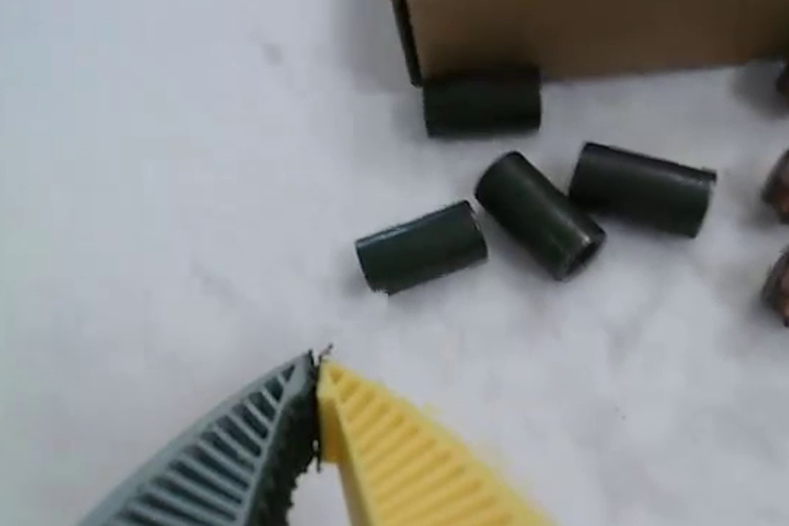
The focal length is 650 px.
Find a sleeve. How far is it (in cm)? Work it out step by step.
Position in the image: (422, 247)
Endpoints: (363, 271), (479, 228)
Apparent size = sqrt((479 - 363)^2 + (271 - 228)^2) = 124 px
Actual size: about 3.3 cm
Distance = focal length * actual size / apparent size = 650 * 3.3 / 124 = 17.3 cm
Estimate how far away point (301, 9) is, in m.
0.244
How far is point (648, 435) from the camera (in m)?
0.159
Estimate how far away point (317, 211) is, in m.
0.207
